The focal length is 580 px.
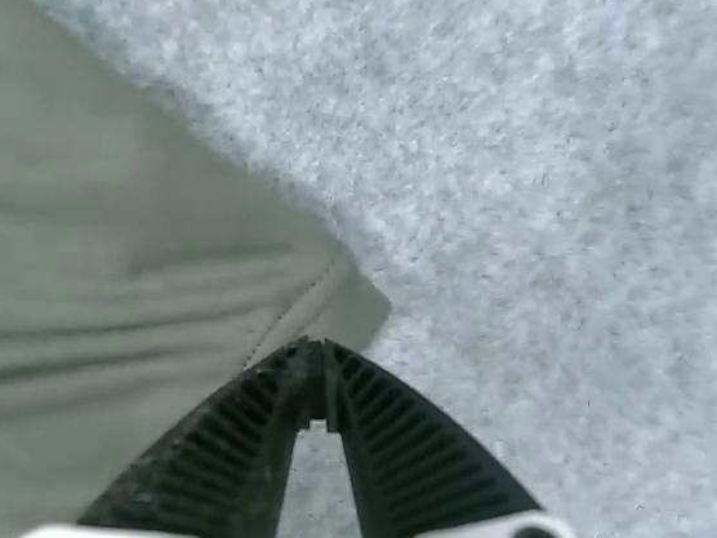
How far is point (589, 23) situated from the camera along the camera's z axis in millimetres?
168

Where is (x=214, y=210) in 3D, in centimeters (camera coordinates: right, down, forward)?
(-3.8, -1.5, 15.6)

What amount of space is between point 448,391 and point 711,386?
0.104 m

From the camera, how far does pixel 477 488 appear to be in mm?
88

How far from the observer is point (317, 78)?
0.154 metres

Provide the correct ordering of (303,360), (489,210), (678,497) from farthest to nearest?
(678,497), (489,210), (303,360)

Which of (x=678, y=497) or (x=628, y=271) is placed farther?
(x=678, y=497)

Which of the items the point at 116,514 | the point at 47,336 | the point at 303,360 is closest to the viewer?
the point at 116,514

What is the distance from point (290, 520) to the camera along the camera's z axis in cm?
19.7

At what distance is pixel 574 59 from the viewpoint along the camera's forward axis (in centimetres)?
17.0

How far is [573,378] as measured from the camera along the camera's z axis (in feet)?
0.672

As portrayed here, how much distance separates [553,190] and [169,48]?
0.383 ft

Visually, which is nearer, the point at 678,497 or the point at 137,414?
the point at 137,414

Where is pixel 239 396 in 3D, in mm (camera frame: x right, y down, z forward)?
(-22, 24, 109)

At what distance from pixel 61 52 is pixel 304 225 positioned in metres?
0.072

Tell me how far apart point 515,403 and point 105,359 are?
13.2 cm

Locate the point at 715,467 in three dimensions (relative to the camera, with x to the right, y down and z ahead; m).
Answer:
(0.142, 0.079, 0.233)

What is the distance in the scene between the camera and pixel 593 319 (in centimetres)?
19.9

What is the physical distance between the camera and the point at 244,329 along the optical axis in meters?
0.163

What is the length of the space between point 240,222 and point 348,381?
0.062 metres

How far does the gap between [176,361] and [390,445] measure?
0.084 meters

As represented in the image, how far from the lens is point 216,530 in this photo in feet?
0.263
